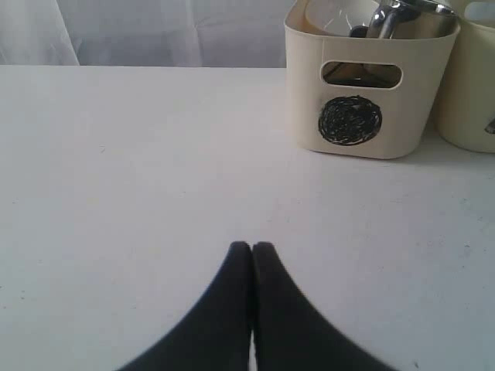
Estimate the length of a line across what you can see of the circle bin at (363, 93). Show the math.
Physical size ≈ 15.6 cm
Edge pixels: (287, 71), (435, 96)
Size in the image = sqrt((435 - 287)^2 + (96 - 71)^2) = 150 px
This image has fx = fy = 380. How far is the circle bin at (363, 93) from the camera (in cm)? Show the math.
Distance = focal length * physical size / size in the image = 380 * 15.6 / 150 = 39.5 cm
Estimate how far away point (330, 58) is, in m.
0.38
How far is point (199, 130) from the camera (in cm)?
52.2
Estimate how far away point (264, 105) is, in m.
0.58
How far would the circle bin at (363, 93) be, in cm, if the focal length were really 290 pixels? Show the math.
Distance = focal length * physical size / size in the image = 290 * 15.6 / 150 = 30.2 cm
